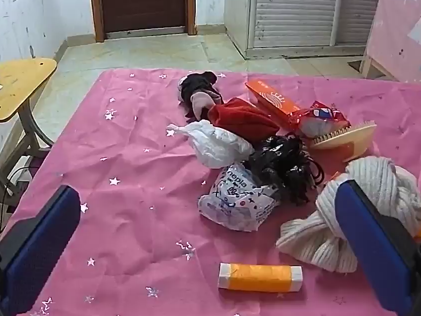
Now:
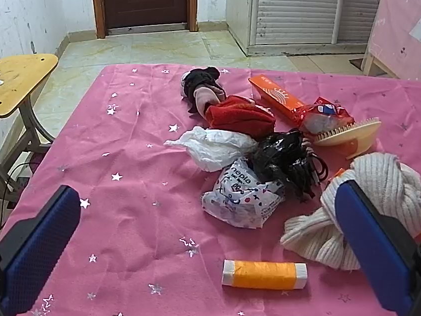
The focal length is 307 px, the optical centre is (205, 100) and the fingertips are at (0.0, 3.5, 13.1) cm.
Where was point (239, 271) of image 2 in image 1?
[235, 274]
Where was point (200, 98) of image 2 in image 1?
[196, 103]
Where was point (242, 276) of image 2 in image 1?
[238, 279]
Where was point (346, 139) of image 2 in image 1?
[342, 143]
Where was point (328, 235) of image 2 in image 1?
[324, 239]
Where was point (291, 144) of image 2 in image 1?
[292, 149]
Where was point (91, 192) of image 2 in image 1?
[88, 197]
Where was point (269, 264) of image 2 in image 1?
[264, 267]
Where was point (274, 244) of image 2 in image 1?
[270, 247]
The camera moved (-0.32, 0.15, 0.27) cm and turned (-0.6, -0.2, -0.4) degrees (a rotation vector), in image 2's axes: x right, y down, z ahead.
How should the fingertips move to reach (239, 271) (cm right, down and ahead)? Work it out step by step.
In image 1: (235, 274)
Lens distortion: too large to triangulate
Depth: about 17.7 cm
Right of the camera: about 2.2 cm
Down from the camera: about 11.1 cm
Offset = (right, down, depth) - fingertips = (2.2, 11.1, 17.7) - (0.0, 3.5, 13.1) = (2.2, 7.6, 4.6) cm
Between the fingers? no
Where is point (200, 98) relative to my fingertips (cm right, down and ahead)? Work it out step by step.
In image 1: (196, 103)
Lens distortion: small
Corrected for the turn = (196, 103) rotated by (0.6, 0.2, 0.4) degrees = (197, 100)
Parallax in x = 197 - 200 = -3 px, too small to triangulate
Depth: about 32.7 cm
Right of the camera = (x - centre x) * depth / focal length = (200 - 205) * 32.7 / 307 = -0.5 cm
Down from the camera = (y - centre y) * depth / focal length = (98 - 100) * 32.7 / 307 = -0.2 cm
Offset = (right, down, depth) - fingertips = (-0.5, -0.2, 32.7) - (0.0, 3.5, 13.1) = (-0.5, -3.7, 19.6) cm
Between the fingers? no
